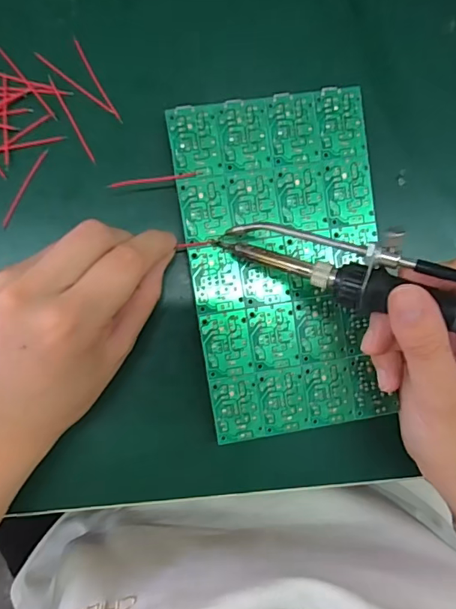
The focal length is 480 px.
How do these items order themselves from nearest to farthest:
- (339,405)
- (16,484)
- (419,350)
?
(419,350), (16,484), (339,405)

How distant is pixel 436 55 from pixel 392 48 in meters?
0.025

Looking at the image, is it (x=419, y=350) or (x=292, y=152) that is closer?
(x=419, y=350)

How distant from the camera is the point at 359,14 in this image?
27.8 cm

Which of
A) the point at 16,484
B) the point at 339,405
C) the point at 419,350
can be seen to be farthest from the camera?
the point at 339,405

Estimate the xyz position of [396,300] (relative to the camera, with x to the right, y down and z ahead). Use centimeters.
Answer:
(7.0, -0.1, 19.9)

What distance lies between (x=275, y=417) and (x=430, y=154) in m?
0.173

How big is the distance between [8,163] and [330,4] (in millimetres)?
190

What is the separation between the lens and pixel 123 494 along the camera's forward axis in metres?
0.260

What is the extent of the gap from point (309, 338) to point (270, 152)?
0.326 ft

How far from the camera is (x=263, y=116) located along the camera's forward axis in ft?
0.848

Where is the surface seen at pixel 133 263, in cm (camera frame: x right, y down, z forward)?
(-4.1, -1.7, 21.0)

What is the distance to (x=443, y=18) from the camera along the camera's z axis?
0.936 feet

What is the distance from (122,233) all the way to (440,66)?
0.665ft

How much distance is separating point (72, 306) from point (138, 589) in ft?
0.423

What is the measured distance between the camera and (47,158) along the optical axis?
0.858 ft

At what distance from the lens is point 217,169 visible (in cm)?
25.7

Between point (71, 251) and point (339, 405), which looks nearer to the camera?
point (71, 251)

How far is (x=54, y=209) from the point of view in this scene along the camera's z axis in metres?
0.262

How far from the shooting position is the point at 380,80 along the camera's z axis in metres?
0.278

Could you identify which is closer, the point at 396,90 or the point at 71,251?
the point at 71,251

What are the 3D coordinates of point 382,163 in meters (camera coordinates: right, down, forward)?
(0.087, -0.078, 0.279)

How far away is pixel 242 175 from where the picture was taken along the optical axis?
0.847 ft
